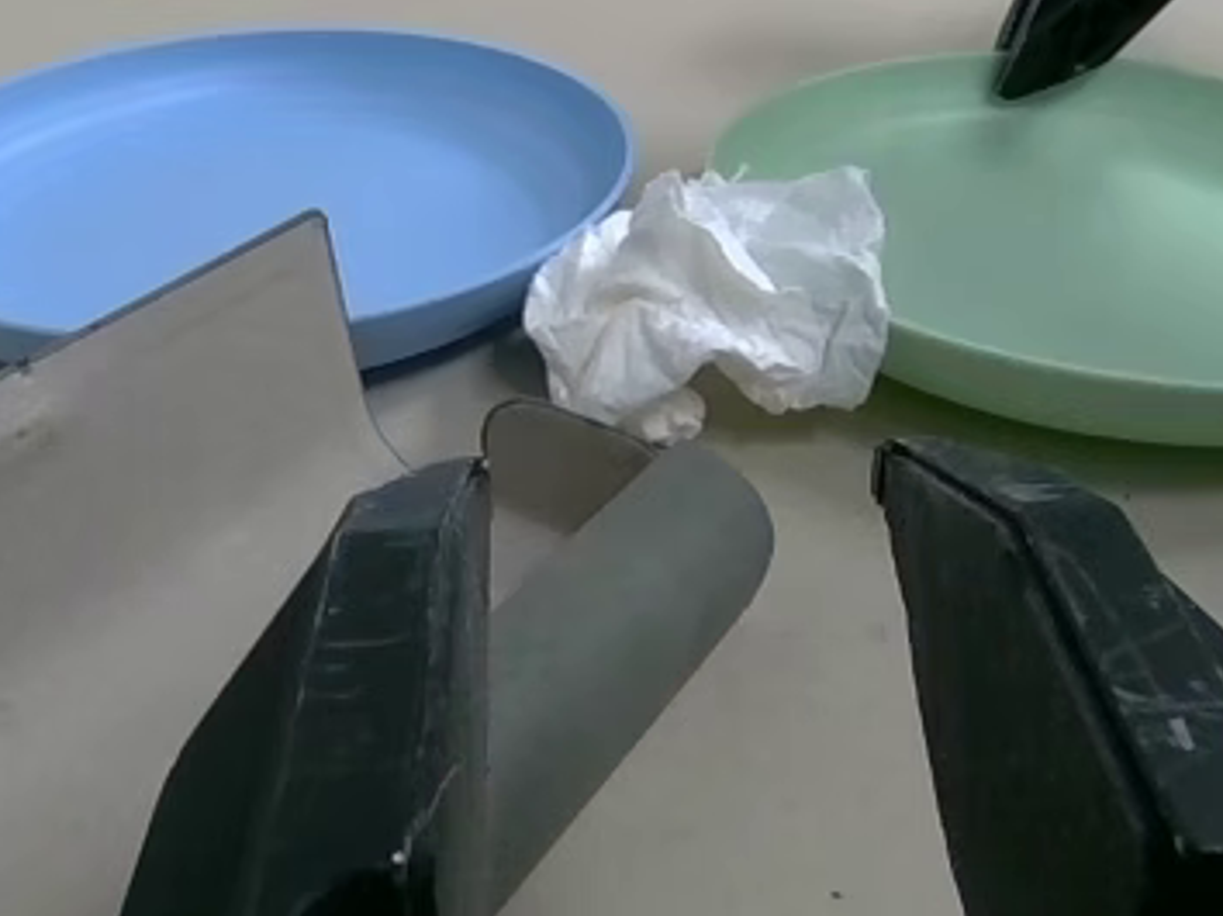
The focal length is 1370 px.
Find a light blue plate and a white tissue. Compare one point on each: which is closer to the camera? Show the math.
Light blue plate: at (70, 184), depth ≈ 37.0 cm
White tissue: at (737, 278), depth ≈ 24.7 cm
Comparison: 24.7 < 37.0
Answer: white tissue
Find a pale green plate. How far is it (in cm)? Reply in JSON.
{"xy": [1152, 254], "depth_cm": 34.8}
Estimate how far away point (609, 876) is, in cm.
18.9
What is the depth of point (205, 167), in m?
0.383
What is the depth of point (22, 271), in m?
0.325
